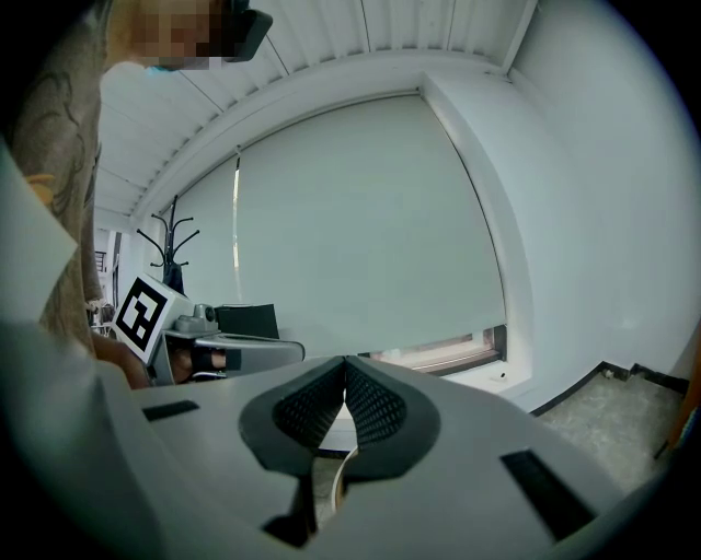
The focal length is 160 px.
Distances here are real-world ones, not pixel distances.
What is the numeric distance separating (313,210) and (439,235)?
2.494ft

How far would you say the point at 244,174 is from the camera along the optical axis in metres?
1.129

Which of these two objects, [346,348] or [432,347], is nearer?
[346,348]

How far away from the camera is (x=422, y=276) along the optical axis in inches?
33.41

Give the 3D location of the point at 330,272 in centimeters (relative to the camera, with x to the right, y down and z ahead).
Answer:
(-11.9, -3.8, 94.6)

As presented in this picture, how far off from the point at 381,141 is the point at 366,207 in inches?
20.45

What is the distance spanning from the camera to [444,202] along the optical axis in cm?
83.5

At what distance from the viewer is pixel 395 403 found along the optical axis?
0.203ft

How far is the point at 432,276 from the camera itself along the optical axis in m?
0.839

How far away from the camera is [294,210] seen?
1.010 metres

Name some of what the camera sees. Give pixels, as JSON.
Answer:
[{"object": "window blind", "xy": [360, 229]}, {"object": "coat stand", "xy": [172, 245]}]

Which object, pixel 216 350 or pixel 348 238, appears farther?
pixel 348 238

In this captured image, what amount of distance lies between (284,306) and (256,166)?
116.4cm

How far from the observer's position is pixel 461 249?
81.1 cm

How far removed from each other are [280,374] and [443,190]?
1.115 meters

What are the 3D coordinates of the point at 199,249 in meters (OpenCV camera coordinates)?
(-1.379, -0.272, 1.198)

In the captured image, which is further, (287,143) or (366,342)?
(287,143)

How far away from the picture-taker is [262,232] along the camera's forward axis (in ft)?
3.458
